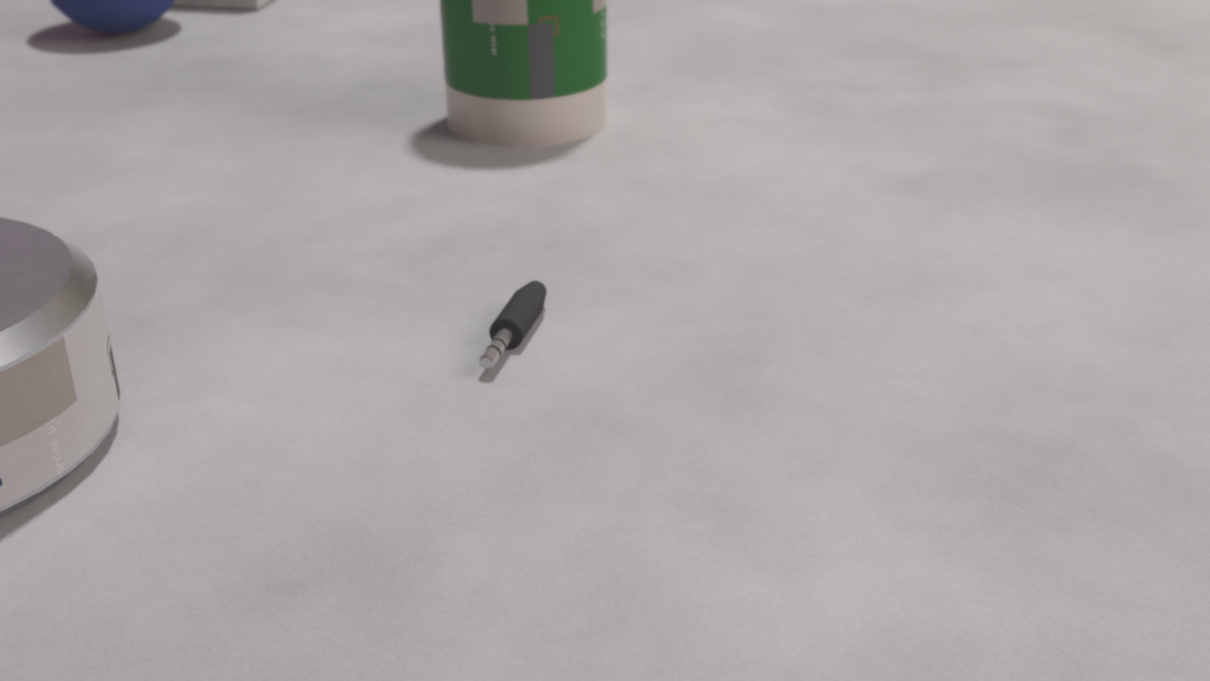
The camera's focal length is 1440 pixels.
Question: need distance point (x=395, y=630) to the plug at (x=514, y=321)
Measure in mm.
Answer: 100 millimetres

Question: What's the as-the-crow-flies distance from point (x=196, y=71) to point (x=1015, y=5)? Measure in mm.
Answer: 326 millimetres

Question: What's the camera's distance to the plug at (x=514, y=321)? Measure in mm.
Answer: 319 millimetres

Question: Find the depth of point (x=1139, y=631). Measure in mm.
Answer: 232 millimetres

